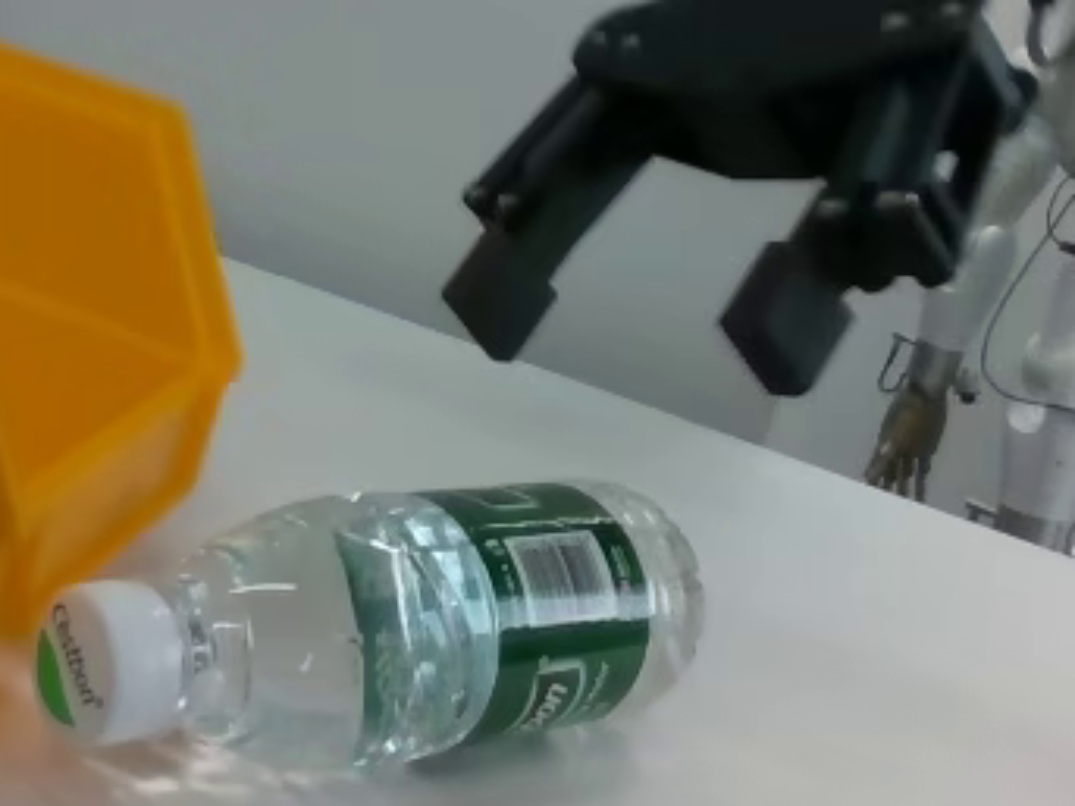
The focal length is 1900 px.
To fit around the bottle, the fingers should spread 5.9 centimetres.
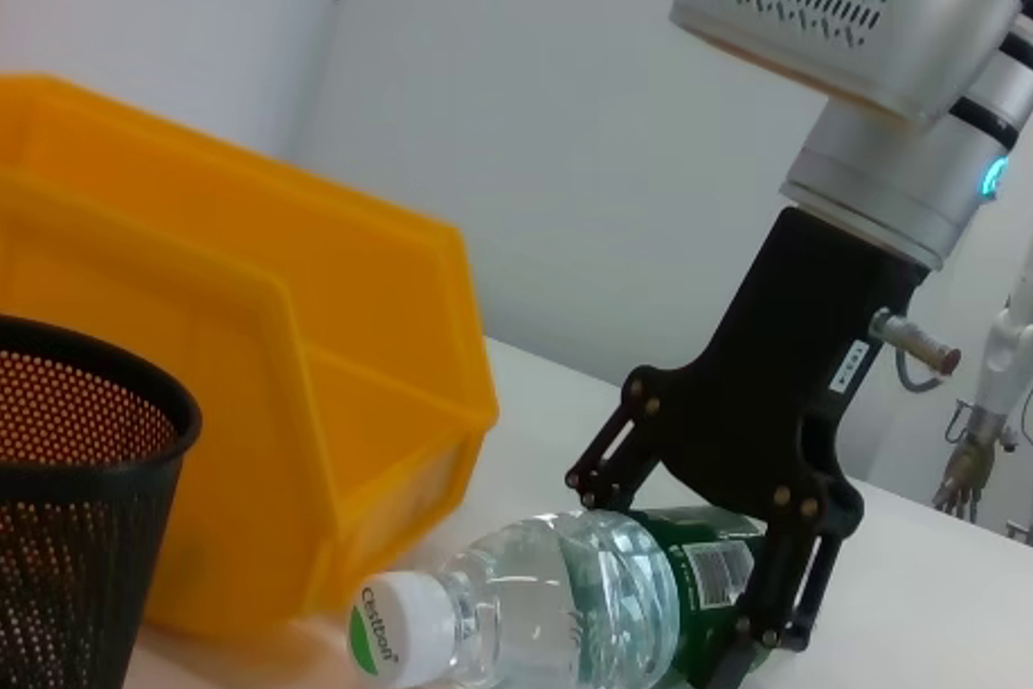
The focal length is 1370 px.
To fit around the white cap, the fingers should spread 3.0 centimetres.
